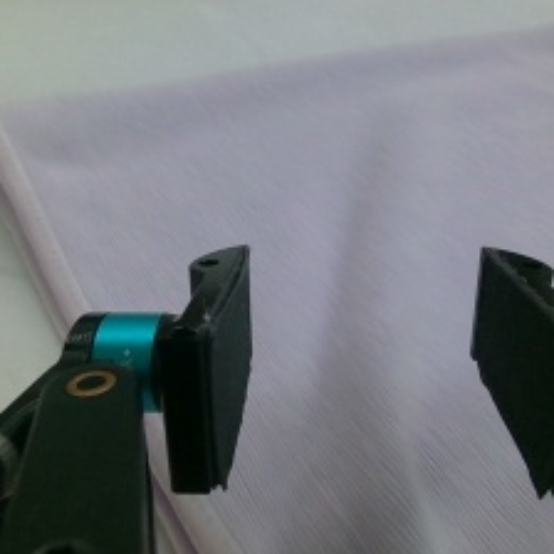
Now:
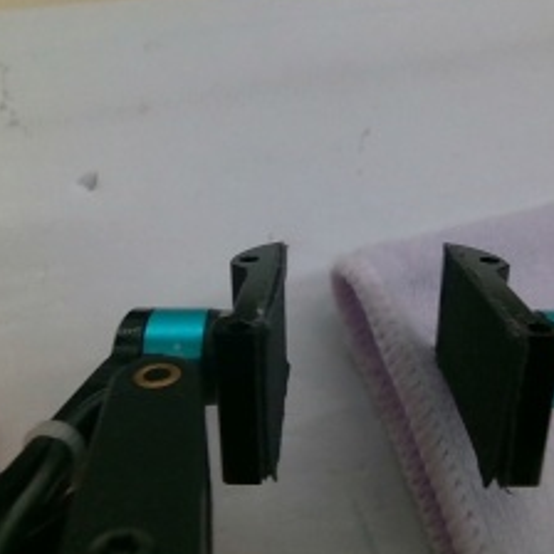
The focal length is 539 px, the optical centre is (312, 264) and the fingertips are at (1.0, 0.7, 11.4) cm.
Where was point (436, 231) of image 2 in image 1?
[48, 93]
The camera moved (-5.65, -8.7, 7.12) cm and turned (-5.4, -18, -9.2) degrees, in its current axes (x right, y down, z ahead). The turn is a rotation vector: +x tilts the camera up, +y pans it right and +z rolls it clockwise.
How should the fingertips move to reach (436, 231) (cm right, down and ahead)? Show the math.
In image 1: (48, 93)
Lens distortion: small
Corrected for the turn = (48, 93) rotated by (5.4, 18, 9.2) degrees = (261, 28)
Shift in y = 28 - 231 = -203 px
Pixels from centre = 28 - 264 = -236 px
Depth = (focal length * move down - pixels from centre * move ahead) / shift = (539 * (-8.7) - (-236) * 7.12) / (-203) = (-4689.3 - (-1680.32)) / (-203) = -3008.98 / (-203) = 14.8 cm
Right of the camera = (x - centre x) * depth / focal length = (436 - 312) * 14.8 / 539 = 3.4 cm
Down from the camera = (y - centre y) * depth / focal length = (231 - 264) * 14.8 / 539 = -0.9 cm
From the fingertips = (right, down, depth) - fingertips = (3.4, -0.9, 14.8) - (1.0, 0.7, 11.4) = (2.4, -1.6, 3.4) cm
Would the fingertips close on that exact spot? no
